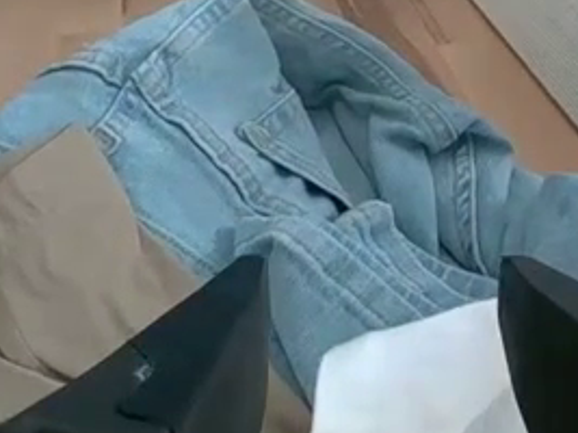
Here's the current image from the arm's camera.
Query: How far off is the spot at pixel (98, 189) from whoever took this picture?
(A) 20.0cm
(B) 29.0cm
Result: B
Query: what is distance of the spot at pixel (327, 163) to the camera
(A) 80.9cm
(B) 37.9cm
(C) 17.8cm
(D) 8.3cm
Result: B
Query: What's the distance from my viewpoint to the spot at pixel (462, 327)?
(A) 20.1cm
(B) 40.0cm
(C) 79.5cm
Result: A
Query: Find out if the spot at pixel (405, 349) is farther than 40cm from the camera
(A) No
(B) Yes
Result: A
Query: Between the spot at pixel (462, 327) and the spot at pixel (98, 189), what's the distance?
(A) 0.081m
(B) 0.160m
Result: B
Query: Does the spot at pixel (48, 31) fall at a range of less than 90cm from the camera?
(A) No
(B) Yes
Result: B
